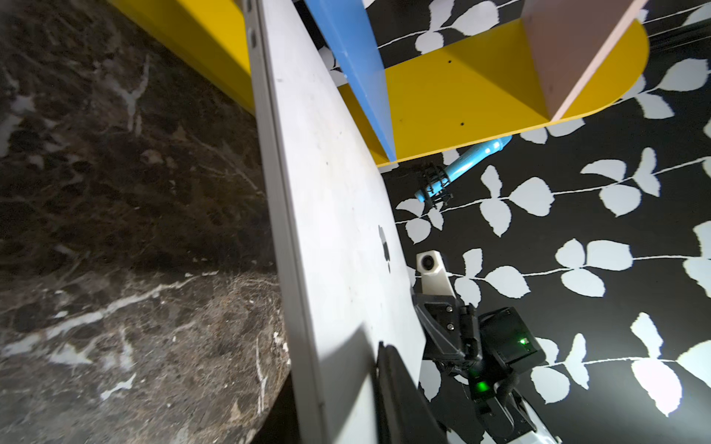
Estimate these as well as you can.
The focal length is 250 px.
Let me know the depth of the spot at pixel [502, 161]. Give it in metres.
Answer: 0.755 m
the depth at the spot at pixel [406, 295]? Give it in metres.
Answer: 0.237 m
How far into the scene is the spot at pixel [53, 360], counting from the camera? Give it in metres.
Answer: 0.131 m
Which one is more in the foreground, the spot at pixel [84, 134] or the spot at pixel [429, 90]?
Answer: the spot at pixel [84, 134]
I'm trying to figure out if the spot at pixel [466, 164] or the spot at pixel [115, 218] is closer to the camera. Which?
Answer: the spot at pixel [115, 218]
